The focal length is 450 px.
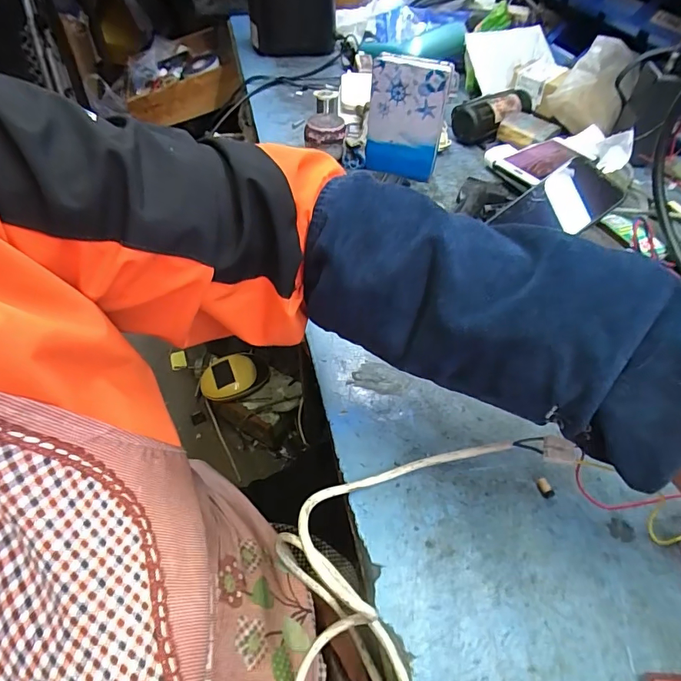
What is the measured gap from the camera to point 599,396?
0.702 ft

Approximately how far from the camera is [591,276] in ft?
0.745

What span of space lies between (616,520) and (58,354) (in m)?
0.379

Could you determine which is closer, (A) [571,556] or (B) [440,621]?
(B) [440,621]

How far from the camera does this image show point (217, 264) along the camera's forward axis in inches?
9.56

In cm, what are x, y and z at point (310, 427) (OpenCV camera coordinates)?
(-7.9, 22.7, 115.7)

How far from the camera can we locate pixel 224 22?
1.234m

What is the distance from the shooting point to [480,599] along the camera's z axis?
296mm

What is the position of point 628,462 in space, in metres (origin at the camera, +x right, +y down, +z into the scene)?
(0.140, 0.059, 0.217)

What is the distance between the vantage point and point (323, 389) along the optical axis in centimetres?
40.2

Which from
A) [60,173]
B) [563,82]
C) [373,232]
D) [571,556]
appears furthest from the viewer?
[563,82]

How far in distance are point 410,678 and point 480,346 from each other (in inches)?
7.97

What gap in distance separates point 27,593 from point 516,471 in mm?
322

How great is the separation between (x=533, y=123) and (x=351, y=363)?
1.770 feet

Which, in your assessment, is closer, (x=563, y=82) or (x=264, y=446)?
(x=563, y=82)

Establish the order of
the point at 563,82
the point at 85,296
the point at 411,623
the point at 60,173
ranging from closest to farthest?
the point at 60,173 < the point at 85,296 < the point at 411,623 < the point at 563,82

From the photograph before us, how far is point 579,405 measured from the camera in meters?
0.220

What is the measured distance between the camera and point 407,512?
0.331 metres

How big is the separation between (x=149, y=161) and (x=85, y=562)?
184 mm

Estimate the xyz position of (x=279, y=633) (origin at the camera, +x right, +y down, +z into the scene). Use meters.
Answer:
(-0.042, 0.203, 0.308)

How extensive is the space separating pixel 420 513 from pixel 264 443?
3.132ft

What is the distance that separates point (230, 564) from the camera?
308 mm
